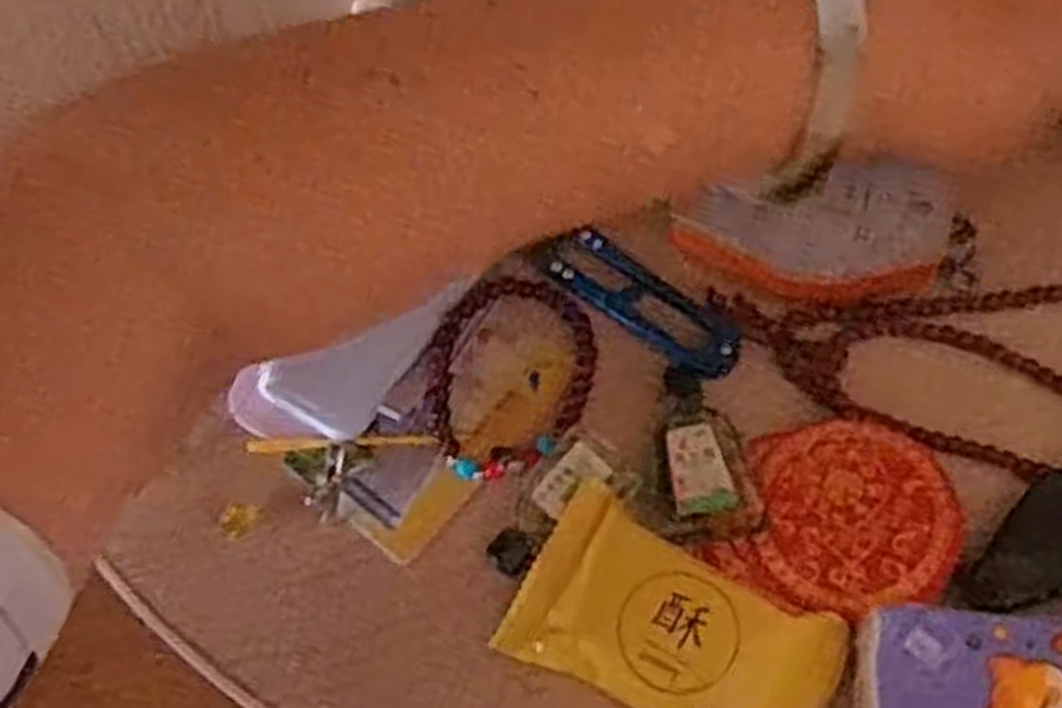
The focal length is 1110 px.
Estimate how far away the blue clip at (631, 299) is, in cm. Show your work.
Edges: (551, 240), (733, 368)
True span ≈ 7.2 cm
Span in the image = √((733 - 551)² + (368 - 240)²) = 223 px
Distance = focal length · true span / span in the image = 1110 · 7.2 / 223 = 35.8 cm
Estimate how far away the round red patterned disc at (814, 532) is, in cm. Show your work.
Edges: (747, 447), (962, 554)
True span ≈ 7.1 cm
Span in the image = √((962 - 747)² + (554 - 447)²) = 240 px
Distance = focal length · true span / span in the image = 1110 · 7.1 / 240 = 32.8 cm
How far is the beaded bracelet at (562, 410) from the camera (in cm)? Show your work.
Edges: (497, 275), (495, 478)
True span ≈ 6.3 cm
Span in the image = √((497 - 495)² + (478 - 275)²) = 203 px
Distance = focal length · true span / span in the image = 1110 · 6.3 / 203 = 34.4 cm
